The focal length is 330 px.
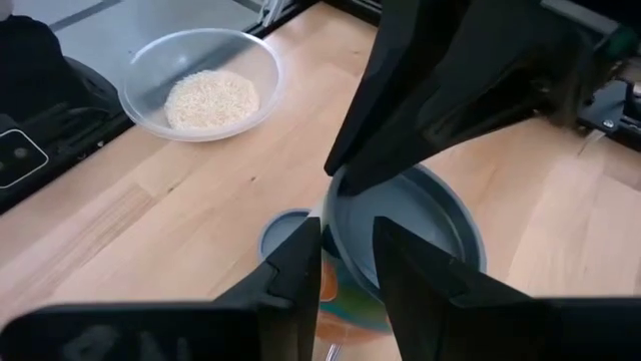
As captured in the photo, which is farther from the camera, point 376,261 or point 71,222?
point 71,222

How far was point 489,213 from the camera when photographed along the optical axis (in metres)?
0.309

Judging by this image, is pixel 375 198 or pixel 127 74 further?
pixel 127 74

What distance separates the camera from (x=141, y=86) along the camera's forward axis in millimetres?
320

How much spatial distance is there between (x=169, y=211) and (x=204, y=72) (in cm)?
16.8

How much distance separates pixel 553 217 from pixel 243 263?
0.966 ft

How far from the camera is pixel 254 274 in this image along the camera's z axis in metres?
0.066

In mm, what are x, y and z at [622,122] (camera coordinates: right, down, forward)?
(340, -64, 361)

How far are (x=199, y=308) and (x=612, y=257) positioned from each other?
385 millimetres

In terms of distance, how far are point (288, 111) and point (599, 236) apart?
0.331m

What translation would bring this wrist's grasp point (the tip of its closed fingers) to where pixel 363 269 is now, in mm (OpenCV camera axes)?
(4, 12, 2)

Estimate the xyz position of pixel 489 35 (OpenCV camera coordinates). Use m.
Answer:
(0.044, -0.038, 0.084)

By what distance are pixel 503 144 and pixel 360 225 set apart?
30.4cm

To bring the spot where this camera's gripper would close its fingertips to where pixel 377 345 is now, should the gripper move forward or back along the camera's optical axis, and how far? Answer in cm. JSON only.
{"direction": "forward", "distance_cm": 13.2}

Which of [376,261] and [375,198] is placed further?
[375,198]

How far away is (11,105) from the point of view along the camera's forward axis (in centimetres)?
41.3

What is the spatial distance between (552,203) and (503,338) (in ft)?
1.129

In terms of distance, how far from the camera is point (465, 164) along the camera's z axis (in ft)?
1.110

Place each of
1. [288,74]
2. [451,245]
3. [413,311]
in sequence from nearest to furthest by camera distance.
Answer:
[413,311] < [451,245] < [288,74]

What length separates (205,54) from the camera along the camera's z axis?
14.39 inches

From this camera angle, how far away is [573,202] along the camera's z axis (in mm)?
322

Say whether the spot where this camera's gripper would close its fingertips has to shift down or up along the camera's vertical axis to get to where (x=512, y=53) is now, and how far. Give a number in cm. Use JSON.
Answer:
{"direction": "up", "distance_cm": 5.0}

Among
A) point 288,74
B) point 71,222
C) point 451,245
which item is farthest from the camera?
point 288,74

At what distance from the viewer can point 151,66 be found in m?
0.333

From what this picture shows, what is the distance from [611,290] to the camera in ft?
0.904

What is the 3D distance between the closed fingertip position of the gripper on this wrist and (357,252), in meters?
0.011

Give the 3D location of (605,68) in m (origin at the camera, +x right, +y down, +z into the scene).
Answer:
(0.073, -0.028, 0.082)
